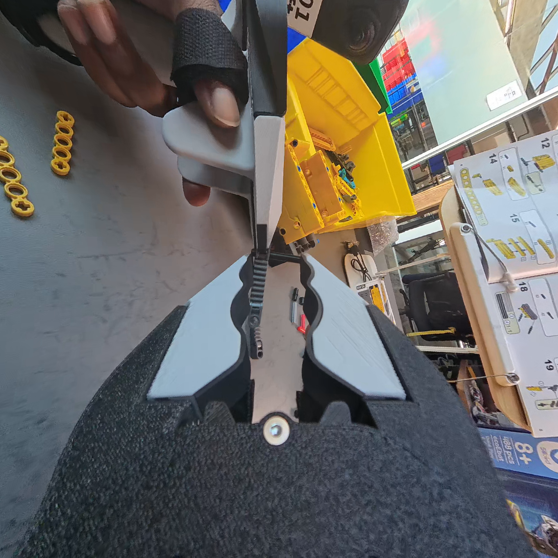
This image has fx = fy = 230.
(1) For my depth test, please say which of the instruction booklet near 513,241 and the dark grey toothed rack near 257,302 is the farther object.
Solution: instruction booklet
(2) How much distance separates the camera from the surface at 293,306? Give it in centimeters.
Solution: 25.7
(3) i need the depth for the short black pin near 285,257
Give it in centimeters.
Solution: 14.1
